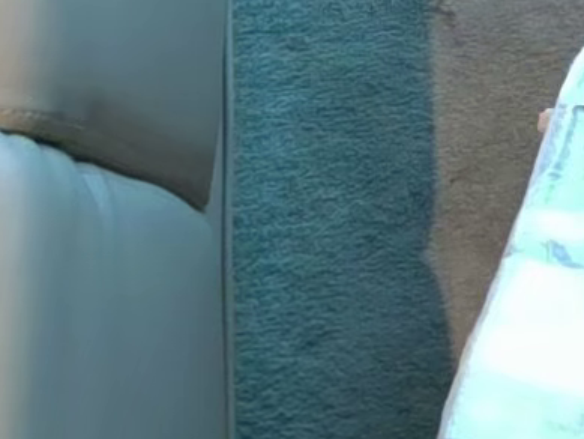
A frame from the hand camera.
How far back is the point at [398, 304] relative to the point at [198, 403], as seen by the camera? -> 0.212 meters
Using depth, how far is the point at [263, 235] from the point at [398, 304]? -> 0.120 meters
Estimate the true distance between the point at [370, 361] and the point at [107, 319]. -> 0.349 meters
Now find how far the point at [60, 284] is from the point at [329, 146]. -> 0.408 meters
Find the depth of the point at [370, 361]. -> 0.762 meters
